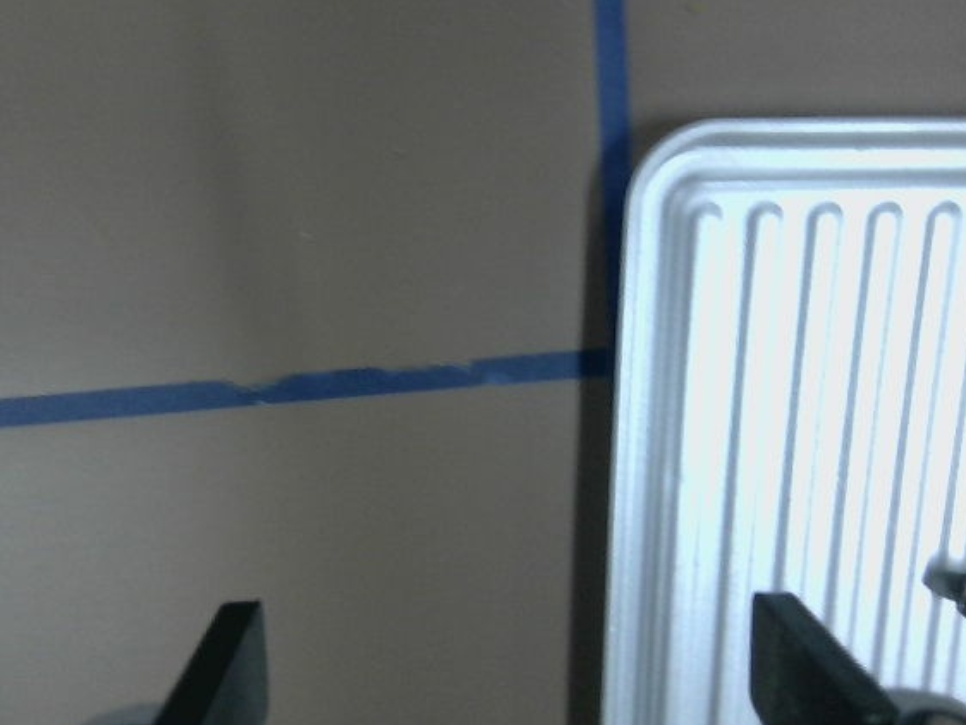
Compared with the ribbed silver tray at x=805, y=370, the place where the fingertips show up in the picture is lower.
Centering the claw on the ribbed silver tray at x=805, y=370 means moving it 0.110 metres right and 0.034 metres up.
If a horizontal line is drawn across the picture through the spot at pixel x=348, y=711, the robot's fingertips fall above it.
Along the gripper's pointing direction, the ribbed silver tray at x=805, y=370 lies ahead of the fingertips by 0.112 metres.
